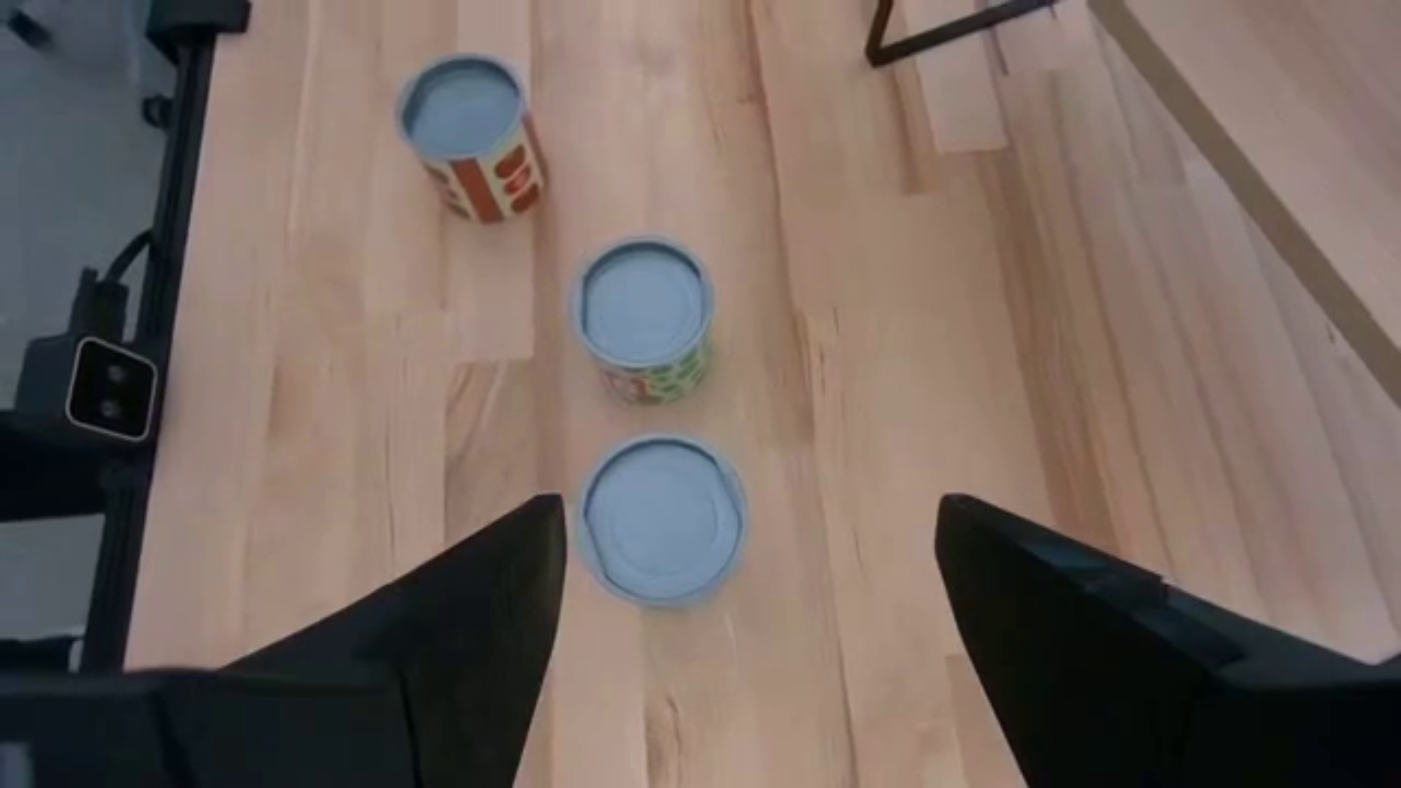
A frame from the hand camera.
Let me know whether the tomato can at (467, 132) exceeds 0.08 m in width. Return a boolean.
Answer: False
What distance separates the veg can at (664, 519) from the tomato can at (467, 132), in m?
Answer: 0.223 m
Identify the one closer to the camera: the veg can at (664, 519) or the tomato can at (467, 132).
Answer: The veg can
